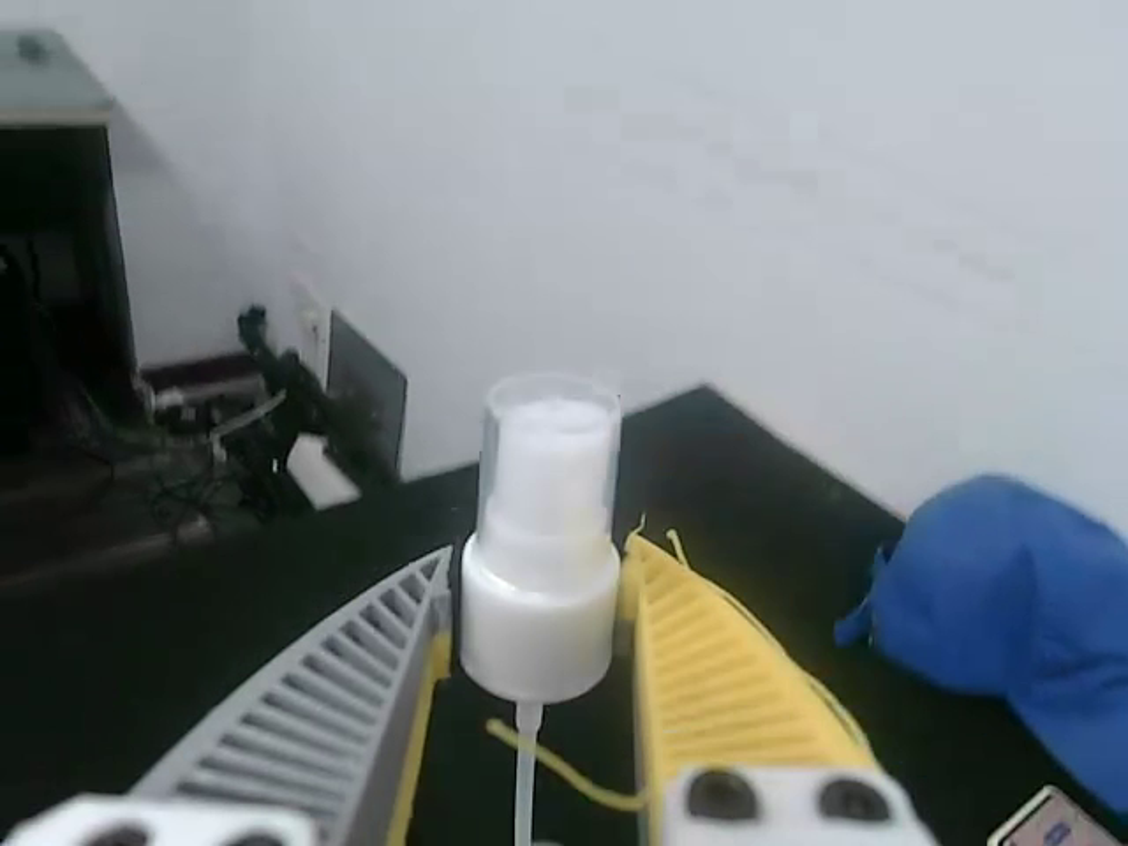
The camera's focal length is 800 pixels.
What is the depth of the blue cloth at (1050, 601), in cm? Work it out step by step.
Real size ≈ 13.1 cm
Edge pixels: (994, 695), (1098, 522)
Size in the image = √((1098 − 994)² + (695 − 522)²) = 202 px
Depth = focal length × real size ÷ size in the image = 800 × 13.1 ÷ 202 = 51.9 cm
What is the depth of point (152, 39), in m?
1.547
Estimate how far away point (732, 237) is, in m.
0.748
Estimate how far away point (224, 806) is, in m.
0.072
